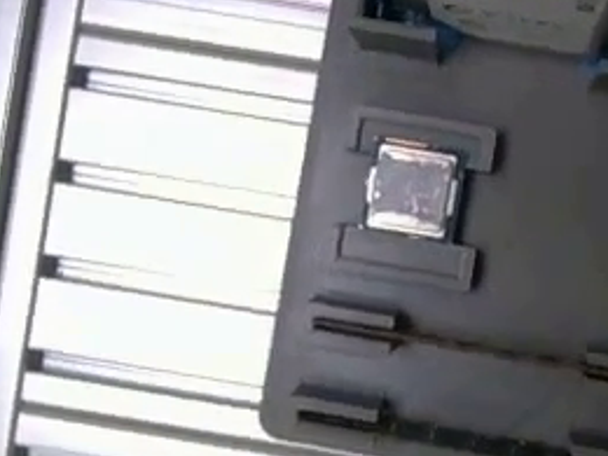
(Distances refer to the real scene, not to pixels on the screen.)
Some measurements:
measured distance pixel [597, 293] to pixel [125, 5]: 22 centimetres
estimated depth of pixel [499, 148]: 36 centimetres
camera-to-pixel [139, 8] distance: 39 centimetres
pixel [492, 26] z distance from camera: 33 centimetres
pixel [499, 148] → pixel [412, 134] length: 3 centimetres
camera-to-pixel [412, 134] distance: 36 centimetres
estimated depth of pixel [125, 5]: 40 centimetres
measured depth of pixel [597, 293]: 35 centimetres
